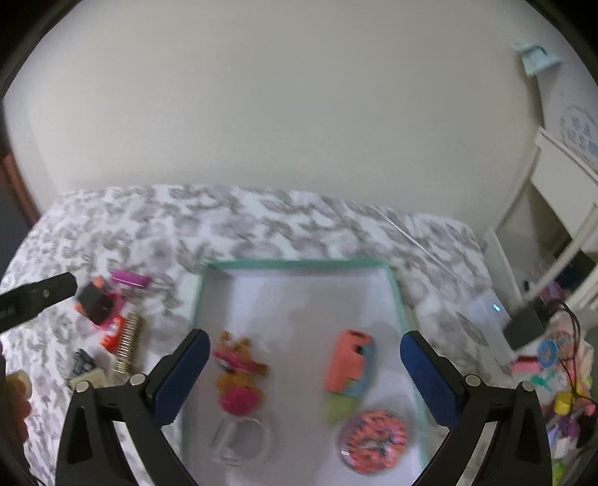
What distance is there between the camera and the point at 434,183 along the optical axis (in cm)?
36.8

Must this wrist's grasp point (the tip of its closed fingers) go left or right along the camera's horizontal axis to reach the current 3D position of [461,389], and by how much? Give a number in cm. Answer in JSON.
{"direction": "right", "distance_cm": 5.4}

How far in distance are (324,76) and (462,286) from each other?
39.1cm

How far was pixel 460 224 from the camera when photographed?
383 mm

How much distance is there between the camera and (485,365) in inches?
8.51

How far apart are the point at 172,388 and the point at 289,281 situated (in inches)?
8.79

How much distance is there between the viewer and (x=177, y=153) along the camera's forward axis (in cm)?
39.3

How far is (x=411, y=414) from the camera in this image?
0.610ft

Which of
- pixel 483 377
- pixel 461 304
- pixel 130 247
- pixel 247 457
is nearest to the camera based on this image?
pixel 247 457

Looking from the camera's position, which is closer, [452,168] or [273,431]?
[273,431]

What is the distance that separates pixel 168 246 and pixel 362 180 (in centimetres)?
35.2

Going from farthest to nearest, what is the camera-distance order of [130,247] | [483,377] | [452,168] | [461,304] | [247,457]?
[452,168], [130,247], [461,304], [483,377], [247,457]

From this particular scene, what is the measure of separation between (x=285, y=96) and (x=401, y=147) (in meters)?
0.213

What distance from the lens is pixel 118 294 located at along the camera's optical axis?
24.3cm

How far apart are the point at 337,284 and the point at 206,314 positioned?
0.165 m

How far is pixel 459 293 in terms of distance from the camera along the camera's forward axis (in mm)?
289

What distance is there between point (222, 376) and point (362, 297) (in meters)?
0.185

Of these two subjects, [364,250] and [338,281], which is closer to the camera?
[338,281]

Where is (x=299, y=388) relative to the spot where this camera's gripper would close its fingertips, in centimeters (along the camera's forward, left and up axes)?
(7.8, 0.5, -8.9)

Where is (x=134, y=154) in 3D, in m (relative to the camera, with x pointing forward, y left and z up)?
(0.392, 0.400, 0.258)

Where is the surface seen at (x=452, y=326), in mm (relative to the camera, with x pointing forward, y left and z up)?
(255, -201, -85)

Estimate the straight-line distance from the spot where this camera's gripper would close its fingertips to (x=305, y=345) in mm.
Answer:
119

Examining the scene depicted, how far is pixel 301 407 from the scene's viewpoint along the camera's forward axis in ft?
0.638

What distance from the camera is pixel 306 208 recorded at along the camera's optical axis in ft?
1.246

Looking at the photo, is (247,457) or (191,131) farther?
(191,131)

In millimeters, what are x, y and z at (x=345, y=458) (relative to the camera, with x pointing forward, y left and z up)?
(148, -37, -174)

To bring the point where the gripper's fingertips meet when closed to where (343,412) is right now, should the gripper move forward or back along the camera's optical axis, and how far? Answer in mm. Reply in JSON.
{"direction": "forward", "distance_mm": 52}
